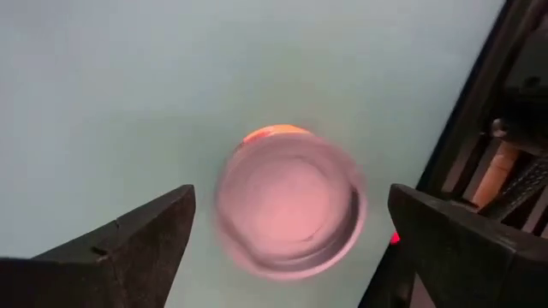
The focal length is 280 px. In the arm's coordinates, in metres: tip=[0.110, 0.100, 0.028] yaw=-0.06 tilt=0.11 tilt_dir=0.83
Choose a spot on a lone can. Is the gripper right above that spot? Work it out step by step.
Lone can: at (290, 201)
Going straight down, the gripper lands at: (294, 184)
Error right in the image: about -0.002 m
Error up in the image: about -0.008 m
Image right, in the arm's axes = (cos(yaw), sin(yaw)) = (cos(-0.06), sin(-0.06)) = (0.998, -0.060)
Image up, in the arm's axes = (-sin(yaw), cos(yaw)) = (0.060, 0.998)
Move = error right * image right + error up * image up = -0.002 * (0.998, -0.060) + (-0.008) * (0.060, 0.998) = (-0.002, -0.008) m
Goal = tip + move = (0.110, 0.100) + (-0.002, -0.008) = (0.108, 0.092) m
Distance to move = sqrt((-0.002)^2 + (-0.008)^2) = 0.008 m
Lined up (within 0.02 m)? 0.008 < 0.02, so yes
